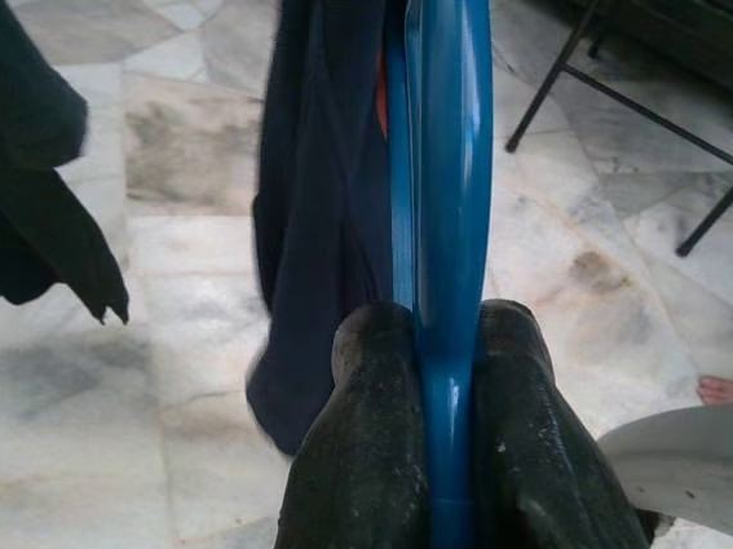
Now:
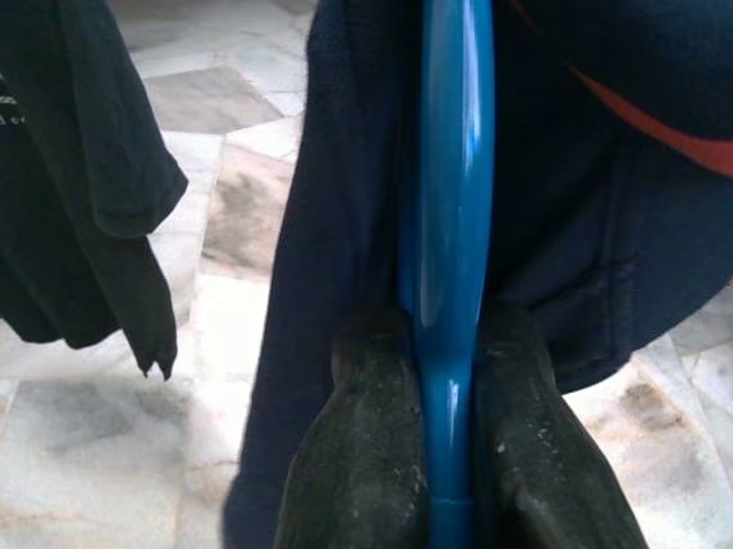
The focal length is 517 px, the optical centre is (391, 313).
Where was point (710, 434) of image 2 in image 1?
[655, 288]
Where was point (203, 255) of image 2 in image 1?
[129, 196]
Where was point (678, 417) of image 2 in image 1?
[624, 278]
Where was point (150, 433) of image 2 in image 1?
[117, 383]
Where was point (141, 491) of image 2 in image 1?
[122, 438]
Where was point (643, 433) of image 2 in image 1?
[593, 297]
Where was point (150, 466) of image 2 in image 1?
[125, 414]
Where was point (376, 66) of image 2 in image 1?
moved
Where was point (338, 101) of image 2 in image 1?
moved
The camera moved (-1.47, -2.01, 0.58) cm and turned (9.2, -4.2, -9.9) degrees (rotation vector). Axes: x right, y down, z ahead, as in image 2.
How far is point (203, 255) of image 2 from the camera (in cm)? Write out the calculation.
In image 1: (129, 196)
Lens distortion: small
With the camera's turn undone = (129, 196) rotated by (-9.2, 4.2, 9.9) degrees = (197, 246)
Parallax in y = 246 - 255 = -9 px, too small to triangulate
Depth: about 97.3 cm
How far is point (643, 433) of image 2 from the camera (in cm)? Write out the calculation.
In image 1: (593, 297)
Lens distortion: small
With the camera's turn undone = (593, 297) rotated by (-9.2, 4.2, 9.9) degrees = (633, 421)
Parallax in y = 421 - 433 = -12 px
Pixels from centre = 421 - 313 = 108 px
Depth = (focal length * move down - pixels from centre * move ahead) / parallax = (517 * (-2.01) - 108 * 0.58) / (-12) = (-1039.17 - 62.64) / (-12) = -1101.81 / (-12) = 91.8 cm
